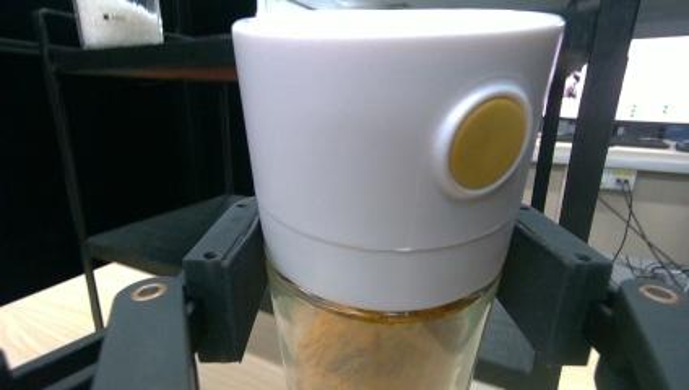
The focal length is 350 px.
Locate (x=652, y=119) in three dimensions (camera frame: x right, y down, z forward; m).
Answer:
(1.342, -0.329, 1.528)

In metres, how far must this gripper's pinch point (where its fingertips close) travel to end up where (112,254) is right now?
0.241

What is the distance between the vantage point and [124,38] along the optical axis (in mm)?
268

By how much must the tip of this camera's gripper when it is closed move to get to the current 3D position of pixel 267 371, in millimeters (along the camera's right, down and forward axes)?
(-79, 155, 209)

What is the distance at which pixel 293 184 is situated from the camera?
63mm

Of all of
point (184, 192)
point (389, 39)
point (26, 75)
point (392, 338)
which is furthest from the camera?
point (184, 192)

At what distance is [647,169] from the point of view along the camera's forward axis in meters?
1.229

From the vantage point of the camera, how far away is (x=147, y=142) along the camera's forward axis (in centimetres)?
139.3

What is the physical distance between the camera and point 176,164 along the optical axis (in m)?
1.511

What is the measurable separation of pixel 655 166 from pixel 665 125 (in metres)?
0.475

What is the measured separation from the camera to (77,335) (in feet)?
1.184

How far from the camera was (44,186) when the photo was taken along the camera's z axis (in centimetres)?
102.8

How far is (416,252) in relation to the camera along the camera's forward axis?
6.2 centimetres

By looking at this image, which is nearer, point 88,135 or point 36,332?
point 36,332

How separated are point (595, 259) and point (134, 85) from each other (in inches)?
62.30

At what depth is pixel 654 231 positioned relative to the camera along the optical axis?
4.140ft

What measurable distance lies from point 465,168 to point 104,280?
1.785ft

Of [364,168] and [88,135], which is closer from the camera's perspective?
[364,168]

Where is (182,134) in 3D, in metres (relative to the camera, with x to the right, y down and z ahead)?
(-0.660, -0.249, 1.442)

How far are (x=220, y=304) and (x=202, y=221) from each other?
266 millimetres

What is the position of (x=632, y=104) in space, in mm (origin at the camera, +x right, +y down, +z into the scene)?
(1268, -396, 1540)

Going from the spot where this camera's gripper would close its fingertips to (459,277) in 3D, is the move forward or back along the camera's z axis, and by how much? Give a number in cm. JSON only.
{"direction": "back", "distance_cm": 4.6}

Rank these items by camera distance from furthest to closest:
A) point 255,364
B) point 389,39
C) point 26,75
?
point 26,75 → point 255,364 → point 389,39

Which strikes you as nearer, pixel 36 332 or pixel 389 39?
pixel 389 39

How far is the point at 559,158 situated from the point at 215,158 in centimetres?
135.5

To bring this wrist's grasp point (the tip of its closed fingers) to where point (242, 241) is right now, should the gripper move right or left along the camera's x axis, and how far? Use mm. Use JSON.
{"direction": "left", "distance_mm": 31}
